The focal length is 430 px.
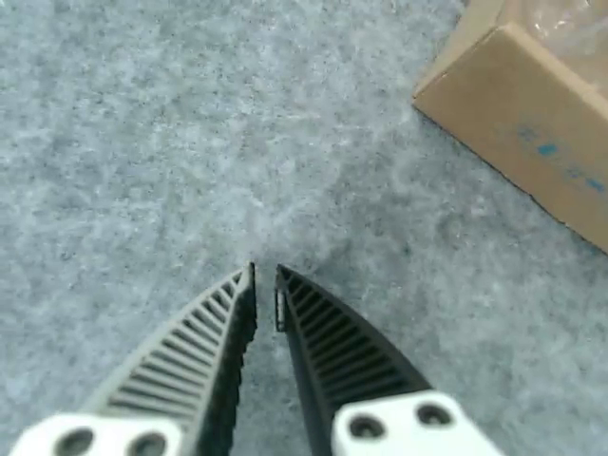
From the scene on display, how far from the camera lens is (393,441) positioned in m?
0.07

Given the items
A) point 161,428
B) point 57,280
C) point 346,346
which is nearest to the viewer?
point 161,428

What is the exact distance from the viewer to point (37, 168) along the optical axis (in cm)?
15.4

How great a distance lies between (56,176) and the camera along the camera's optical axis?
154mm

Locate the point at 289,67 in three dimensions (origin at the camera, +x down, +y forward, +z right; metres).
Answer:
(-0.069, 0.179, -0.006)

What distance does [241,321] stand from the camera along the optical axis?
11.7cm

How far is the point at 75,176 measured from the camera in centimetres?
15.6

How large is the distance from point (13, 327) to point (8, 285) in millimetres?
14

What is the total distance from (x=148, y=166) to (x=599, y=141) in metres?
0.16

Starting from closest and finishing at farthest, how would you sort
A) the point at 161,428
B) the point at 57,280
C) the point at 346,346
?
the point at 161,428 → the point at 346,346 → the point at 57,280

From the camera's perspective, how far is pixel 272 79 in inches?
6.94

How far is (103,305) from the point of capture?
150 millimetres

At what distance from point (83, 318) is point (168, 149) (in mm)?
68

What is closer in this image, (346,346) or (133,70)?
(346,346)

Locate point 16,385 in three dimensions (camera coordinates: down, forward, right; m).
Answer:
(0.050, 0.141, -0.095)

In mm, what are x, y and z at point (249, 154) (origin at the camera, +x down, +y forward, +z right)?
(-32, 170, -22)

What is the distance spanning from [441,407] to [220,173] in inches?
4.65

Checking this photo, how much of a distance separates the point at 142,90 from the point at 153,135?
0.02 m

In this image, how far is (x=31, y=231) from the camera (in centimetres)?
15.0

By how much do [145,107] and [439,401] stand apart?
0.14 meters

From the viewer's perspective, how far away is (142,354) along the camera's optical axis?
97 mm

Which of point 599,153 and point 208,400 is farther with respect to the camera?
point 599,153
